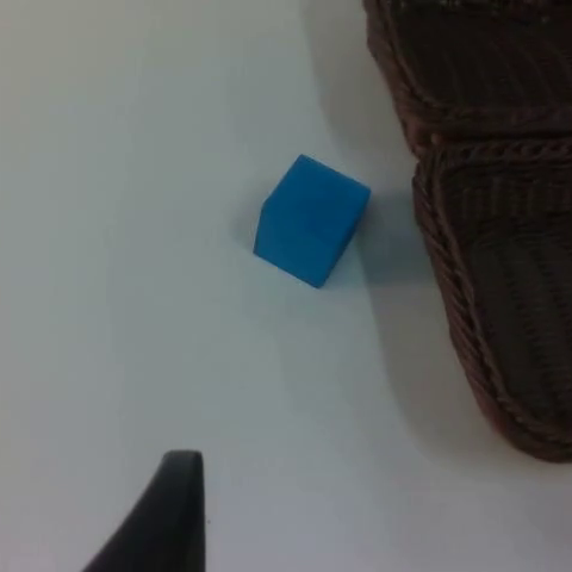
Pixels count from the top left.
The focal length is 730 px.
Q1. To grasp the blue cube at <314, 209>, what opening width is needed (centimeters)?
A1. about 5 centimeters

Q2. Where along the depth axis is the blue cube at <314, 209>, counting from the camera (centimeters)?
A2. about 42 centimeters

